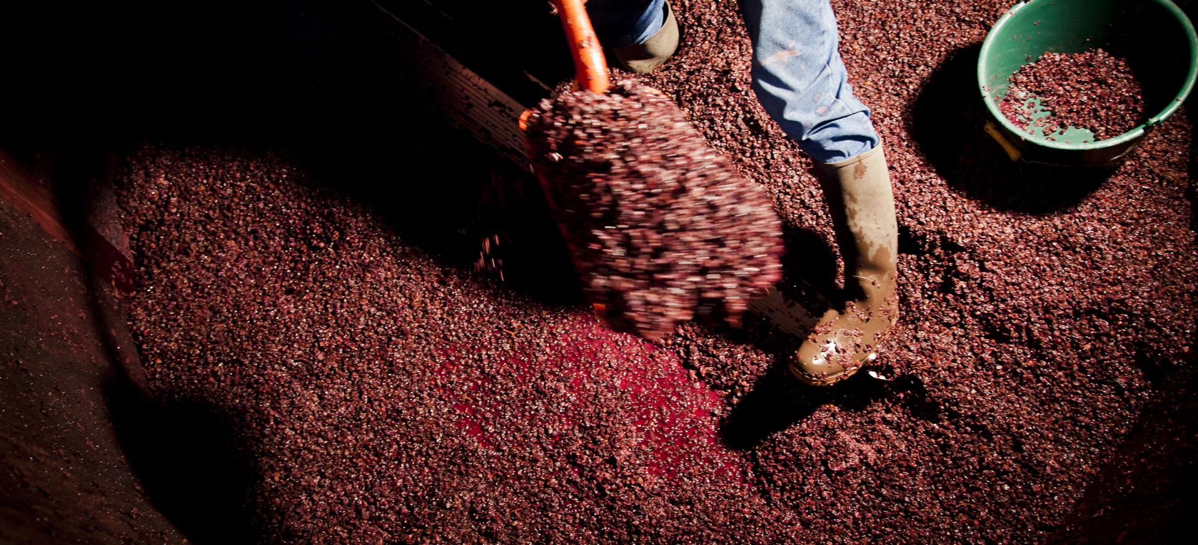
Depth to the tan rubber boot at x=863, y=271, please. Report lengths in millimetres.
1041 mm
What's the span of the tan rubber boot at x=863, y=271 along its longest direction? Report lengths in millimetres.
350 mm
